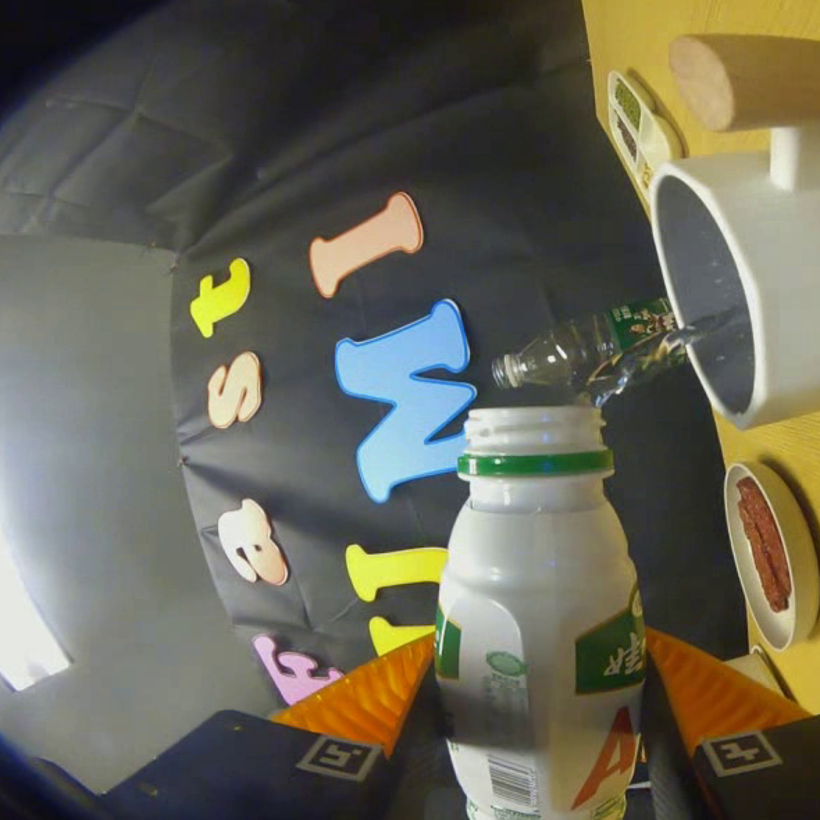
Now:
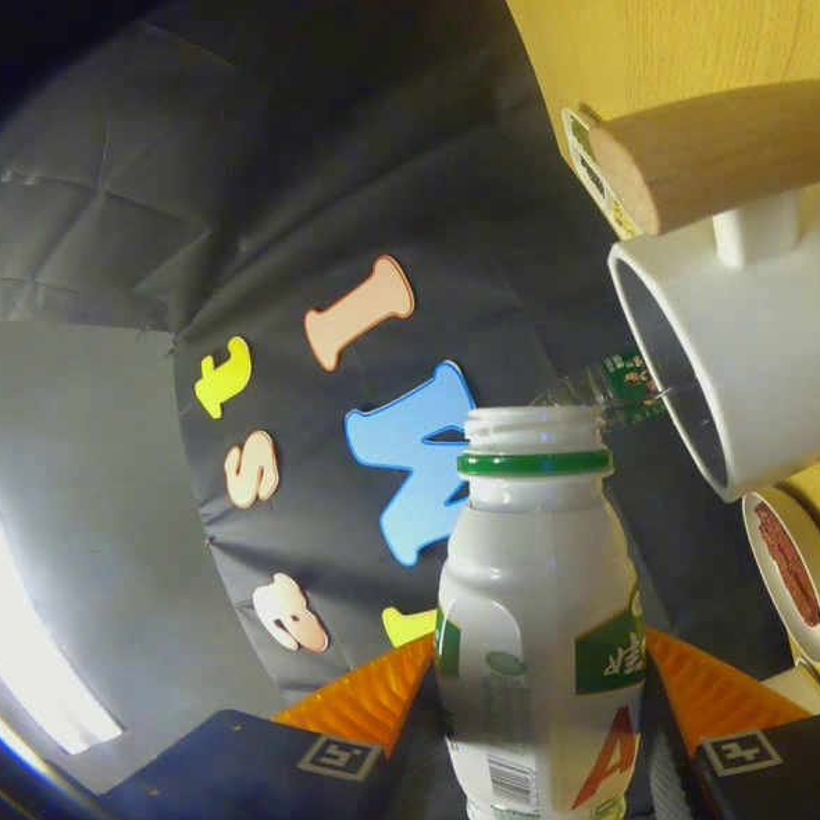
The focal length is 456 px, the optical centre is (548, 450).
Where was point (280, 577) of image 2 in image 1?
[248, 503]
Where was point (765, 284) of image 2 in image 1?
[813, 211]
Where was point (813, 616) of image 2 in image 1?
[780, 601]
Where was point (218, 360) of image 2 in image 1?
[218, 280]
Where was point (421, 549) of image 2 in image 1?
[394, 487]
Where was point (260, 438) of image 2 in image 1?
[248, 359]
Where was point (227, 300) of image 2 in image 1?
[236, 223]
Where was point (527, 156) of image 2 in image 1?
[566, 112]
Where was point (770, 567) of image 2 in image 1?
[743, 547]
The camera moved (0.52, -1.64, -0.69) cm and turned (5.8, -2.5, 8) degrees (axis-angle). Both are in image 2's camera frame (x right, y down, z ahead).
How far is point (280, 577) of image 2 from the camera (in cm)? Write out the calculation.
Same point in image 1: (248, 503)
Lens distortion: too large to triangulate
Estimated depth ≈ 93.8 cm
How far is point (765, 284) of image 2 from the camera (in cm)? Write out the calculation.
Same point in image 1: (813, 211)
Lens distortion: too large to triangulate
Estimated depth ≈ 7.5 cm
